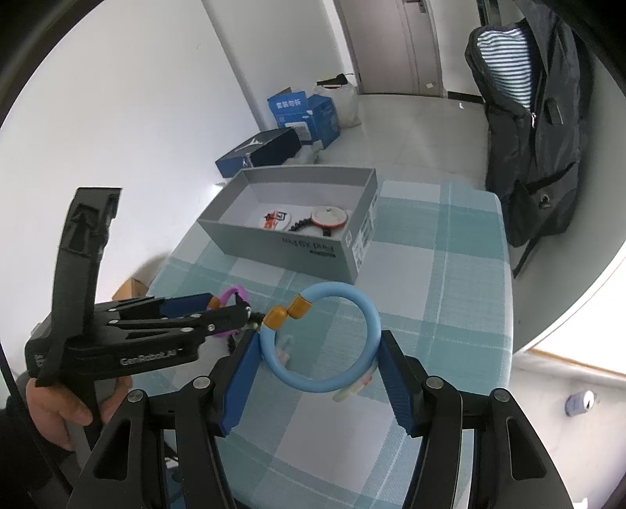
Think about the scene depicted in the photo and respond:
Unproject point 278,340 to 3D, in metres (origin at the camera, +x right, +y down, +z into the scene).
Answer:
(-0.037, 0.062, 0.209)

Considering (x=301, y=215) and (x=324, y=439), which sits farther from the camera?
(x=301, y=215)

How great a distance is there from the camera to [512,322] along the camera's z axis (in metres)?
0.152

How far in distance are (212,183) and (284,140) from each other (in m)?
0.405

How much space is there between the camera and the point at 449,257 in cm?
20.6

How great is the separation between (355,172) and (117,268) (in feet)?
3.293

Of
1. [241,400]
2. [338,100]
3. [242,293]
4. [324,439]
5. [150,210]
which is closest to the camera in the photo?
[241,400]

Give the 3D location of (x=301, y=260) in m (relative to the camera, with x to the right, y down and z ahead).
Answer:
(-0.017, -0.010, 0.220)

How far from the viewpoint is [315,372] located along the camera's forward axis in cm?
18.4

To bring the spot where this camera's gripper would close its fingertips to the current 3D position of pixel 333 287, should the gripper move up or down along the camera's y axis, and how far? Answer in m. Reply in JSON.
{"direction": "up", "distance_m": 0.029}

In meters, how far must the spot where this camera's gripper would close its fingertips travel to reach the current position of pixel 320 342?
0.073

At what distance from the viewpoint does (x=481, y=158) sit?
92.9cm

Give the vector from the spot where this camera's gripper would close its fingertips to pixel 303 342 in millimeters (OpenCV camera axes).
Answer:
(-15, 24, 73)

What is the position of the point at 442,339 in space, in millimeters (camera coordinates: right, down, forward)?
(98, 54, 168)

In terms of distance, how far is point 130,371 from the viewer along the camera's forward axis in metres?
0.090

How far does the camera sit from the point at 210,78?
0.791m

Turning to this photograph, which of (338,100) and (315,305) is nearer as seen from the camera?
(315,305)

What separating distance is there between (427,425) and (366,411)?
0.112 metres

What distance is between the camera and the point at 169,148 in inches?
31.21

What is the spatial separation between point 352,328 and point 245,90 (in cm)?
139.0

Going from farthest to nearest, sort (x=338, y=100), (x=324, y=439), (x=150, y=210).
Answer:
(x=338, y=100) → (x=150, y=210) → (x=324, y=439)

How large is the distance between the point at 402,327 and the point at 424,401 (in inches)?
4.81

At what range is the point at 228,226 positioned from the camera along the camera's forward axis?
0.741ft

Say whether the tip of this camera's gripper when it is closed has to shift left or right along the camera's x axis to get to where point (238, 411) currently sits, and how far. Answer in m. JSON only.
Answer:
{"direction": "left", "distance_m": 0.031}

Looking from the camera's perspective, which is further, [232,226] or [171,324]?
[232,226]

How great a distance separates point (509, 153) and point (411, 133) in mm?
1173

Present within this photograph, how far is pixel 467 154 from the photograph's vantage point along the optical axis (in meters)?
0.972
